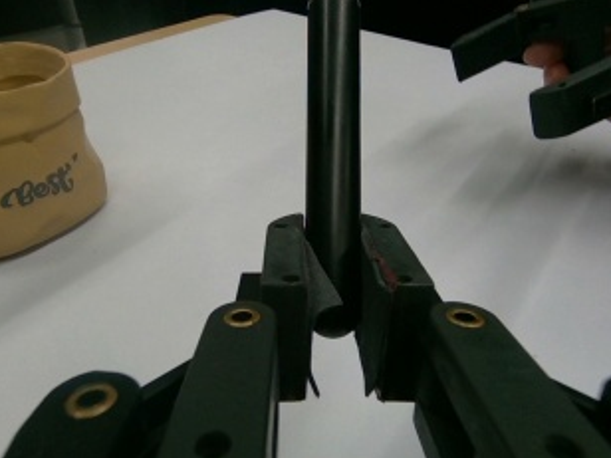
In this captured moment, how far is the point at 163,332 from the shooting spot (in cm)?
17.4

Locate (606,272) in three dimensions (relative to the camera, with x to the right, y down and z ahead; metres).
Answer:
(0.151, 0.022, 0.222)

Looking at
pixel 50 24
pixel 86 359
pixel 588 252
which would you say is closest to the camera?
pixel 86 359

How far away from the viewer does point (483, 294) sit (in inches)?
8.01

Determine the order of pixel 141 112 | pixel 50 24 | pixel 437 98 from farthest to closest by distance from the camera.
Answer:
pixel 50 24 → pixel 437 98 → pixel 141 112

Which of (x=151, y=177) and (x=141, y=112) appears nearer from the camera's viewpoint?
(x=151, y=177)

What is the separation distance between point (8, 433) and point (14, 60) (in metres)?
0.175

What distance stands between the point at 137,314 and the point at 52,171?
0.078 meters

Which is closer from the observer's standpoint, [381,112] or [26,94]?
[26,94]

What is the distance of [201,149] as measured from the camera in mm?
289

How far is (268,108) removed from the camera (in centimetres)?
34.6

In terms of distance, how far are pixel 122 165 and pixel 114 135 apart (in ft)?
0.141

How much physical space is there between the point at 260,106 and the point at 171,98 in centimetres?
7.6

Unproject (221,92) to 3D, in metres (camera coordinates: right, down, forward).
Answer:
(-0.073, -0.118, 0.367)

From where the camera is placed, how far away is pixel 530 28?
24.7cm

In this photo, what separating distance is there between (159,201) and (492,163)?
0.220m

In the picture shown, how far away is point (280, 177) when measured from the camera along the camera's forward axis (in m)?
0.269

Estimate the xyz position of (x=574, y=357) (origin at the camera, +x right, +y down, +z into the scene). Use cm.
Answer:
(11.0, 5.3, 18.0)

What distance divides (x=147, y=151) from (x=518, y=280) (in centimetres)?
23.4

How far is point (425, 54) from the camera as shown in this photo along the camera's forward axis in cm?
47.1

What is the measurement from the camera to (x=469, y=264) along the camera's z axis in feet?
0.717

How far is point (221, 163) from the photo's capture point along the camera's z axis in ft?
0.910

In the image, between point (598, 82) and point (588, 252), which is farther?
point (588, 252)
